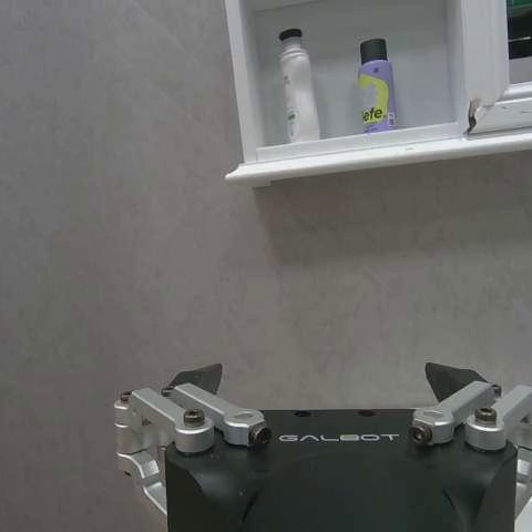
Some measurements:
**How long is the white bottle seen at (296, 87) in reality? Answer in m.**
about 0.134m

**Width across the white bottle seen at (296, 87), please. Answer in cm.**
about 3.8cm

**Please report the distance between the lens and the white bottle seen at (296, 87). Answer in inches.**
about 22.2in

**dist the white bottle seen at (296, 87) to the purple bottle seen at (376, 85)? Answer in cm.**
about 10.2cm

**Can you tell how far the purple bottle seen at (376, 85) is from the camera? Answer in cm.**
about 55.1cm

